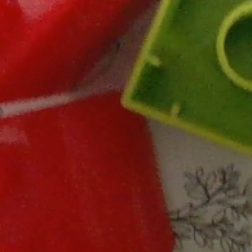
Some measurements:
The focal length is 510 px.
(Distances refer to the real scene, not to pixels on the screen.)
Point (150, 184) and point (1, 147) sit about 26 millimeters from each other.
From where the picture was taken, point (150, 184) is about 92 millimeters away.
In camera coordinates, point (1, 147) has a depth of 81 millimeters.
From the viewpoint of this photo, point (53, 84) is 83 millimeters away.
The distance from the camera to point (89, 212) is 82 millimeters.
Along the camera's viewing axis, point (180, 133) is 96 millimeters out.
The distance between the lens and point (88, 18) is 68 millimeters.
